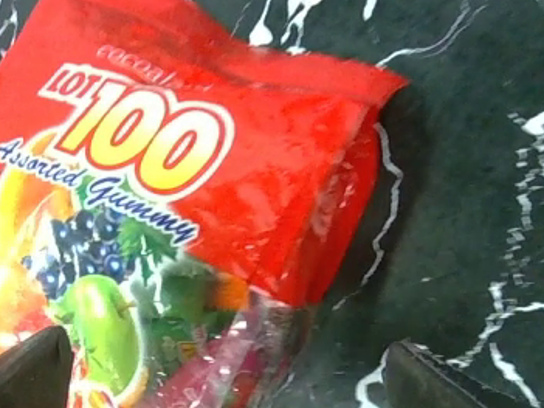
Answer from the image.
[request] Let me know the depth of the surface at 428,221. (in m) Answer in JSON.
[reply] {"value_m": 0.202}
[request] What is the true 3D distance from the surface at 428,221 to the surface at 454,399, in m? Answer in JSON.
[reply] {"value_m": 0.106}
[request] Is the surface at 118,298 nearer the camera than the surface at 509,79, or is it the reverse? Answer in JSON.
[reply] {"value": "surface at 118,298"}
